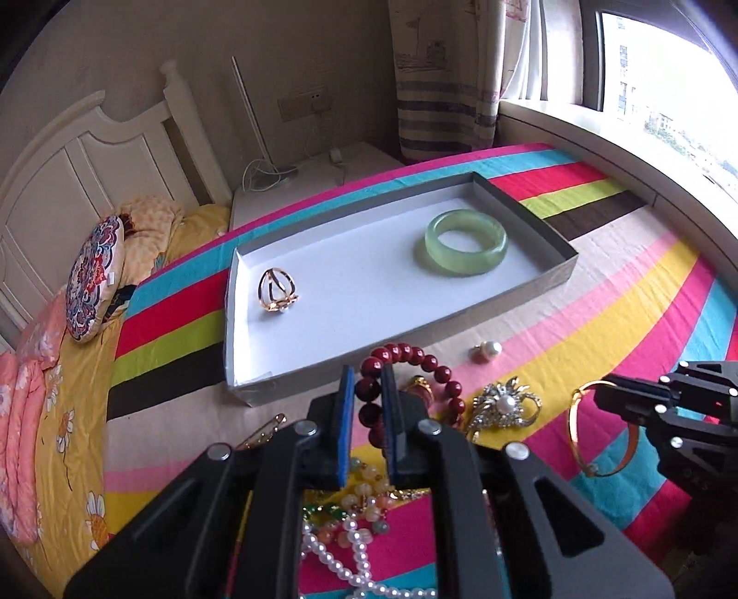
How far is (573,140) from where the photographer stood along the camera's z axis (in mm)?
374

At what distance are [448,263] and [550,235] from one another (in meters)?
0.11

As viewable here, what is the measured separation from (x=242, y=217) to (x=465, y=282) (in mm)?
676

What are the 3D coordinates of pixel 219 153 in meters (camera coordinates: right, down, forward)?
(-0.513, -0.521, 0.791)

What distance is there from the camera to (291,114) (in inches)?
31.52

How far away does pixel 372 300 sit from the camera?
0.24 metres

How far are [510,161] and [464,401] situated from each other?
0.41m

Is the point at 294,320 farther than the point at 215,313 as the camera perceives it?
No

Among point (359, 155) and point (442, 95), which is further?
point (359, 155)

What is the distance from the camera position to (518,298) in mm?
196

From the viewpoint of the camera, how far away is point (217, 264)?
324 millimetres

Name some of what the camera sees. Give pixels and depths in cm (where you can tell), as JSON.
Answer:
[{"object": "gold ring", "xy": [277, 291]}, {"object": "grey tray", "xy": [531, 295], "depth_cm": 20.1}, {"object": "green jade bangle", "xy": [466, 243]}, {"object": "red bead bracelet", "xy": [418, 357]}]

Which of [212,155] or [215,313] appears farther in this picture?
[212,155]

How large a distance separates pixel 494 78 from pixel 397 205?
0.44m

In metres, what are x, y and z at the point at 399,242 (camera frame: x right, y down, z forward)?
(0.032, -0.061, 0.279)

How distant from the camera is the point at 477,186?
302 mm

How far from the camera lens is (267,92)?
713 mm

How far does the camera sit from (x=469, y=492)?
0.05 m
